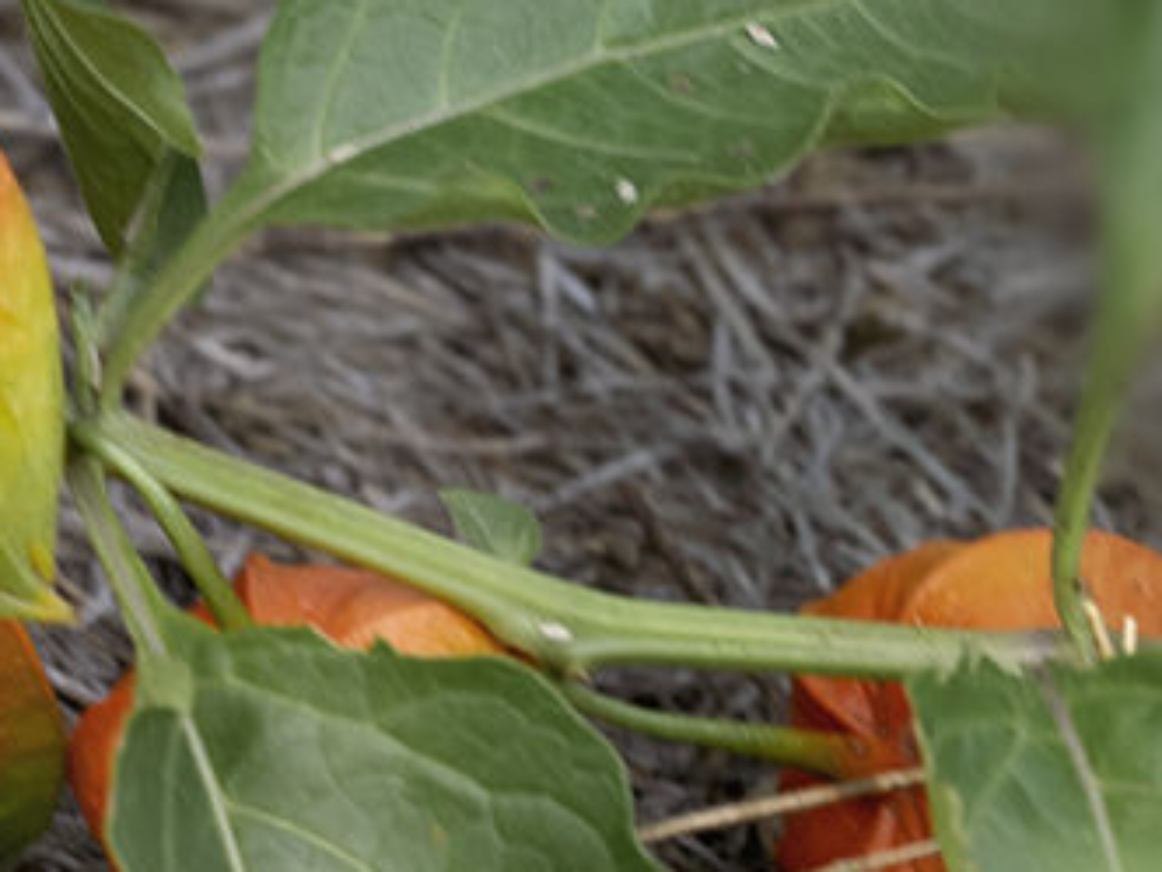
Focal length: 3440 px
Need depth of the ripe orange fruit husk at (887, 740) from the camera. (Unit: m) around 0.319 metres
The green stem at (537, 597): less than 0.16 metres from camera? no
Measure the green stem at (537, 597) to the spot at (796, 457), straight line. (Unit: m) around 0.102 metres
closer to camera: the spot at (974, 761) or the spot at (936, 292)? the spot at (974, 761)
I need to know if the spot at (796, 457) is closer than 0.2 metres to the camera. no
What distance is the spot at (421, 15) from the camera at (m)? around 0.307 metres
